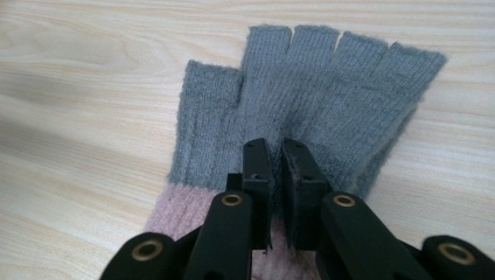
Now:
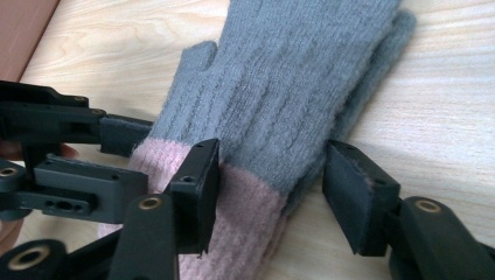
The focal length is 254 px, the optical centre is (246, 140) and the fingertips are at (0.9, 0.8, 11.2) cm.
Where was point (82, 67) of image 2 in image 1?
[43, 69]
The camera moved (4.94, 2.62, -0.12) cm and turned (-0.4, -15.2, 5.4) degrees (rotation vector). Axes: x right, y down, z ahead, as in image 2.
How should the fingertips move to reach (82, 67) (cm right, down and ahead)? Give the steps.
Same point in image 1: (43, 69)
Lens distortion: small
With the camera's turn undone = (43, 69) rotated by (0.4, 15.2, -5.4) degrees = (131, 92)
Disparity in x = 131 - 82 = 49 px
Pixels from centre = 131 - 246 = -115 px
Depth = (focal length · move right - pixels from centre · move ahead) / disparity = (254 · 4.94 - (-115) · (-0.12)) / 49 = (1254.76 - 13.8) / 49 = 1240.96 / 49 = 25.3 cm
Right of the camera ≈ -16.5 cm
Down from the camera ≈ -7.4 cm
From the fingertips = (right, down, depth) - fingertips = (-16.5, -7.4, 25.3) - (0.9, 0.8, 11.2) = (-17.4, -8.2, 14.1) cm
Between the fingers? no
